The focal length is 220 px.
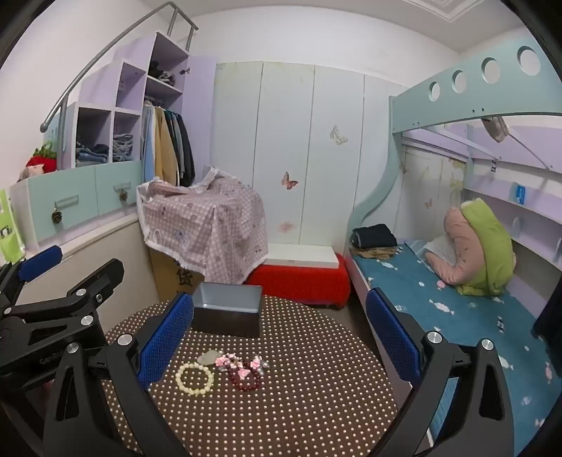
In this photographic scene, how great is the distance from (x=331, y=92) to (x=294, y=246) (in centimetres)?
126.6

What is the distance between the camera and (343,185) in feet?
5.266

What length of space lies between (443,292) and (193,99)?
2207 mm

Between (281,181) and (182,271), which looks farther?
(281,181)

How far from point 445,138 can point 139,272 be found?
2444 mm

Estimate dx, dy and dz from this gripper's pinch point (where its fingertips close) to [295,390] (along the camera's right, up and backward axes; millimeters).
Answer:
(29, -216, -156)

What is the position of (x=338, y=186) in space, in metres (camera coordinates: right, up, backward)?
(0.474, 0.367, -1.613)

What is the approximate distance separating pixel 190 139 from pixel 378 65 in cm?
166.5

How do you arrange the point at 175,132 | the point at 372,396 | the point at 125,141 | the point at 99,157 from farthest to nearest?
the point at 175,132
the point at 125,141
the point at 99,157
the point at 372,396

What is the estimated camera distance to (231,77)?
1373mm

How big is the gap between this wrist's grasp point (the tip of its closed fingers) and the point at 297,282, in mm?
1390

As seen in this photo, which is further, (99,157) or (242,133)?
(242,133)

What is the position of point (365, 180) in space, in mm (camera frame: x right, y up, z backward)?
(698, 425, -1573)

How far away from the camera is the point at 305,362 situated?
34.4 cm

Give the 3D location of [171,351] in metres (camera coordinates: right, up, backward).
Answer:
(-0.048, -0.053, -0.080)

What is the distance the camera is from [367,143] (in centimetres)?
147.8

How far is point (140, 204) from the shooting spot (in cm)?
96.5

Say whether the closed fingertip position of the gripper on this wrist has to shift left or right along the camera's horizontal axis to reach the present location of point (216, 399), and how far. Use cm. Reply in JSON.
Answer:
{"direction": "left", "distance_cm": 9.5}

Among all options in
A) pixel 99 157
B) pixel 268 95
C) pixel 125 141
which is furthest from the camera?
pixel 268 95

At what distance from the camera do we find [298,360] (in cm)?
34.9

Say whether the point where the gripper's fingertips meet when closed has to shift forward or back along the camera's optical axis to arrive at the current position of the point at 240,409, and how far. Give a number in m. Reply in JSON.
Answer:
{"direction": "forward", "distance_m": 0.116}

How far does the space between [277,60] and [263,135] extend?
2.190 ft

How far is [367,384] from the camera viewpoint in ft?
0.935

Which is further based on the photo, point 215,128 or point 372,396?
point 215,128

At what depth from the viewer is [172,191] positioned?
44.63 inches

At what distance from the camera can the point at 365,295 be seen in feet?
3.803

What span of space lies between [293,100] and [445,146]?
4.438 feet
